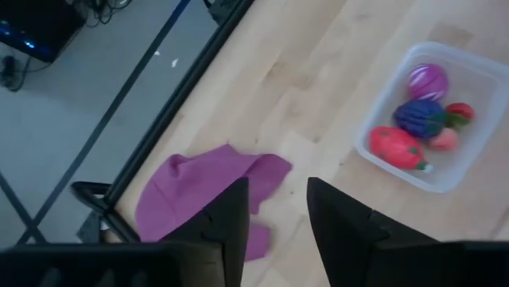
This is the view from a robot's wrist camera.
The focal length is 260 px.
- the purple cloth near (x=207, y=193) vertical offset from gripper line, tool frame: down 6.0 in
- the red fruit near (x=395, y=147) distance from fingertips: 10.6 in
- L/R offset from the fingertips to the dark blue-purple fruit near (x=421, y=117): right 7.6 in
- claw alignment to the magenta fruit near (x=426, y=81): right 8.1 in, then up 0.8 in
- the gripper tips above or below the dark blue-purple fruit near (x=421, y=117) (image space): below
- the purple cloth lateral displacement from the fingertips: left 3.5 in
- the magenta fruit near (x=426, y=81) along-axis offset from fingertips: 9.4 in
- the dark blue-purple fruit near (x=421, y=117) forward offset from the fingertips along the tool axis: 8.4 in
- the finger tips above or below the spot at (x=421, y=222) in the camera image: above
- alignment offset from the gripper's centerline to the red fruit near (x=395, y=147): right 6.4 in, then down 2.2 in
